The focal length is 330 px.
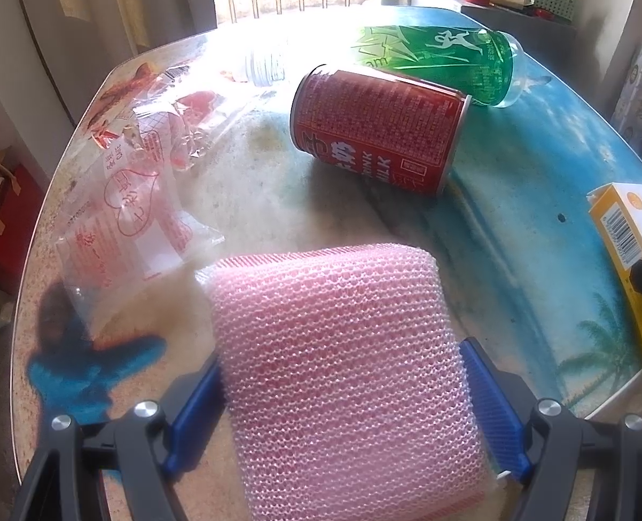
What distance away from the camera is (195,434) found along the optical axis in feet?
0.250

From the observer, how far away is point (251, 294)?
0.101 m

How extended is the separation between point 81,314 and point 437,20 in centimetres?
55.6

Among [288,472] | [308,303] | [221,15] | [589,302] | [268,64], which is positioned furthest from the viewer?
[221,15]

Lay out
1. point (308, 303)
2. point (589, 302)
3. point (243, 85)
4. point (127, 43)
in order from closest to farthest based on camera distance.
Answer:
point (308, 303) < point (589, 302) < point (243, 85) < point (127, 43)

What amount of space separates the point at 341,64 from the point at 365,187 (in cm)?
7.6

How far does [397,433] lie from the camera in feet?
0.280

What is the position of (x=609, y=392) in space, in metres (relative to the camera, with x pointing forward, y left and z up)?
(0.116, -0.155, -0.074)

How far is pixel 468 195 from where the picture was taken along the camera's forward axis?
0.189m

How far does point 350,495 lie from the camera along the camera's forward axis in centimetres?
7.6

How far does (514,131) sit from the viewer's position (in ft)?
0.736

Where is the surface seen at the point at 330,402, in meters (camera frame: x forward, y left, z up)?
(0.089, -0.002, -0.041)

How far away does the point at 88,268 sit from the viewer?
153 mm

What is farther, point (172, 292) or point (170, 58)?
point (170, 58)

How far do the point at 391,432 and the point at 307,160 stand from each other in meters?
0.173

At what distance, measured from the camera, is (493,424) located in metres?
0.076

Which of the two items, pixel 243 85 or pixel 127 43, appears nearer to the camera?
pixel 243 85

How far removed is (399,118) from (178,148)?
145 mm

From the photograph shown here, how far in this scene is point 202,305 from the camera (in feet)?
0.532

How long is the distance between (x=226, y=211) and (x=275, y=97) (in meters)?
0.129

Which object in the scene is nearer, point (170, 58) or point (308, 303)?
point (308, 303)

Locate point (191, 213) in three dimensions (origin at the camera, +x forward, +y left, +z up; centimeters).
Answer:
(19.5, 8.2, 2.9)

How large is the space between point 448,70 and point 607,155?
182 millimetres
